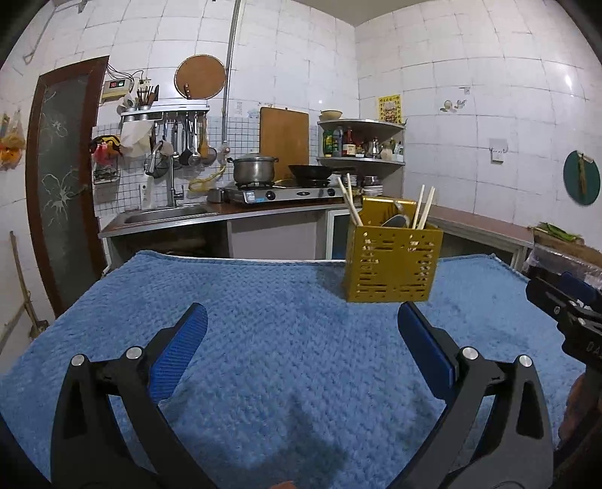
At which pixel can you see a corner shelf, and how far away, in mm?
[370,160], 1710 mm

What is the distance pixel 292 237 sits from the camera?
52.93 inches

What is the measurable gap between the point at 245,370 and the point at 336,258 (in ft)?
4.330

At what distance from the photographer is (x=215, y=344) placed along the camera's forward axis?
0.260m

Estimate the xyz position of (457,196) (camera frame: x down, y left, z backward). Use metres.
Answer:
(-0.325, -1.182, -1.442)

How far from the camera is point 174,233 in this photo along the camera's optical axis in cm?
98.4

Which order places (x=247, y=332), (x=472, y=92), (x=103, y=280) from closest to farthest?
(x=247, y=332) < (x=103, y=280) < (x=472, y=92)

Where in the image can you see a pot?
(254, 169)

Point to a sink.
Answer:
(165, 216)

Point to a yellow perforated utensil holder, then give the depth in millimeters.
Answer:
(391, 265), 348 millimeters

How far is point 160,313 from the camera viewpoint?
0.993ft

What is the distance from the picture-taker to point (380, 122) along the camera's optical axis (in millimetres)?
1624

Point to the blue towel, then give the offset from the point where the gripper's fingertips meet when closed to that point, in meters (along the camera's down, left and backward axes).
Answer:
(286, 360), offset (0.105, 0.016, -0.113)

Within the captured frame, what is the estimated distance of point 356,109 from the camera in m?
2.049

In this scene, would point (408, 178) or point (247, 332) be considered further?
point (408, 178)

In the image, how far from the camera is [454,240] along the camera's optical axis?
3.419 ft

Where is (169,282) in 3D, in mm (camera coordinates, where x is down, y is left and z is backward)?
(83, 257, -396)

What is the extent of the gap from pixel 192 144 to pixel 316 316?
1385 millimetres

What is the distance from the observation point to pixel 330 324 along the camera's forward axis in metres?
0.311

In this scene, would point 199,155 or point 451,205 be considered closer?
point 199,155

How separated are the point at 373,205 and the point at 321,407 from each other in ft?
1.078

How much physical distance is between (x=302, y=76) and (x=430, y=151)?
4.052ft
